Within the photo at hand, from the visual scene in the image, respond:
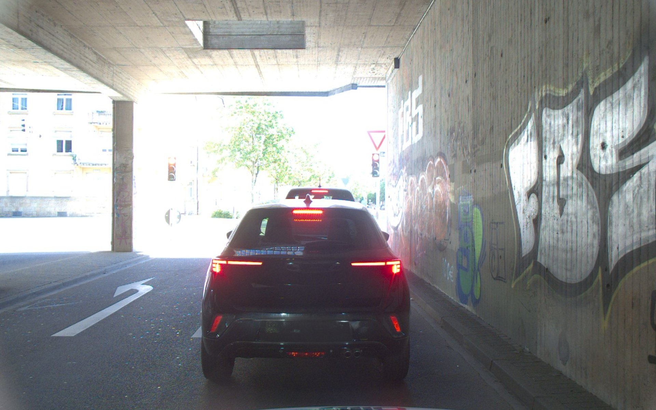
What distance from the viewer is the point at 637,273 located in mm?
3761

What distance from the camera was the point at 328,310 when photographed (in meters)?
4.24

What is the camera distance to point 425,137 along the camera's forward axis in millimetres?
10646

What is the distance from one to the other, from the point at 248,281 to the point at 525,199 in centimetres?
307

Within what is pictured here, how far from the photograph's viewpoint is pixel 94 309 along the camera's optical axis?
7.77 meters

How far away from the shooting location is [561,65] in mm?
4882

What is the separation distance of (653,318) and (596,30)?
2141mm

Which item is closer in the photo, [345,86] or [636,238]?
[636,238]

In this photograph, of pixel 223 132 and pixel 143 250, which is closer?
pixel 143 250

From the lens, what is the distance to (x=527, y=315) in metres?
5.63

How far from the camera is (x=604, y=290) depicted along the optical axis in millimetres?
4191

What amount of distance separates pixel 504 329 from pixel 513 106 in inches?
94.3

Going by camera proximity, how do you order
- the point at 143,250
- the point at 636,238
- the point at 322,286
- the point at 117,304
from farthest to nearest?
1. the point at 143,250
2. the point at 117,304
3. the point at 322,286
4. the point at 636,238

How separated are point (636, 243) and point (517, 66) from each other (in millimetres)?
2734

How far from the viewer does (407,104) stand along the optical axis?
12.7m

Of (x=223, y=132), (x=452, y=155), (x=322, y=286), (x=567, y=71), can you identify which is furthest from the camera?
(x=223, y=132)

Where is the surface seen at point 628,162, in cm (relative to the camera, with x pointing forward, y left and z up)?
(386, -206, 26)

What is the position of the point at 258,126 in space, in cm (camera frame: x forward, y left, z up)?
(5519, 749, 719)

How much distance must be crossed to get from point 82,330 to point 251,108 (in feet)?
162

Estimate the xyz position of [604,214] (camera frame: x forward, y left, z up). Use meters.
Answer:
(4.20, -2.07, -0.10)

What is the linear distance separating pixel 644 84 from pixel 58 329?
21.0ft

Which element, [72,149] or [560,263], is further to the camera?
[72,149]

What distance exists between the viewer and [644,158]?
3.70 m
